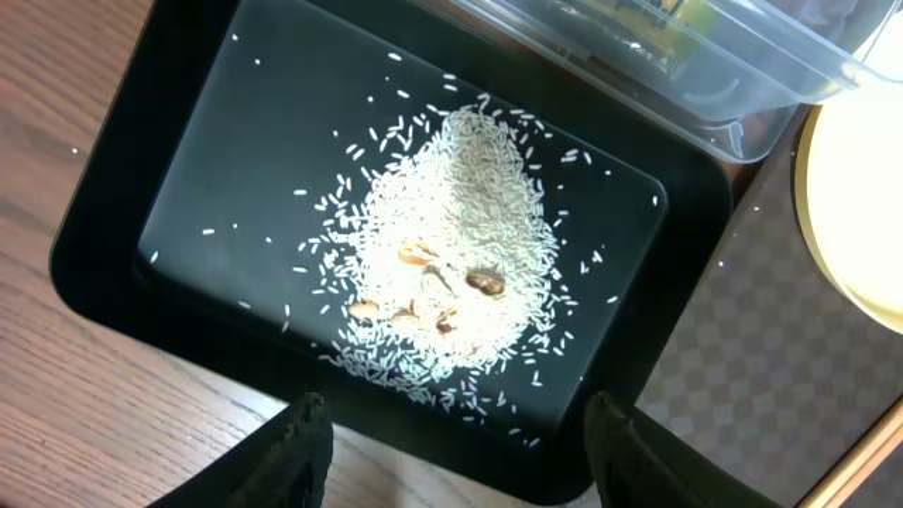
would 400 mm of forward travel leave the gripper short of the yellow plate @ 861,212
No.
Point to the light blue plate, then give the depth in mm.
Light blue plate not visible.
